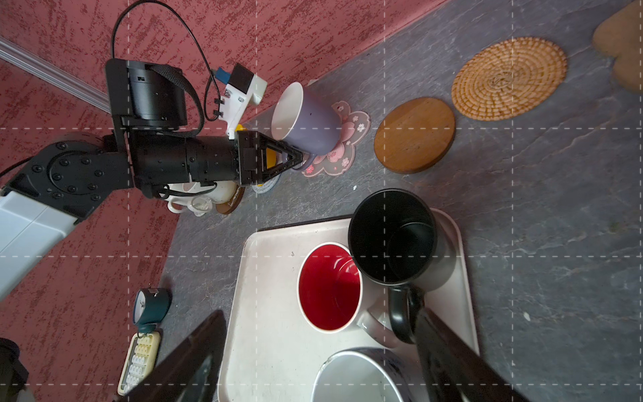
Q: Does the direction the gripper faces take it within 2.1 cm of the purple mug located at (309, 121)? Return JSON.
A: {"result": false}
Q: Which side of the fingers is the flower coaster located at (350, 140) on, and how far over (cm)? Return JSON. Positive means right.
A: {"right_cm": 5.6}
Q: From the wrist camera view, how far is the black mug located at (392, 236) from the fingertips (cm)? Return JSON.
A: {"result_cm": 21.3}
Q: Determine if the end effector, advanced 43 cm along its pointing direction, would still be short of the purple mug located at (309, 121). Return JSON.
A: {"result": false}
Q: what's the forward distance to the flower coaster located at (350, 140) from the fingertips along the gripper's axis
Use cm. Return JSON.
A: {"result_cm": 33.7}
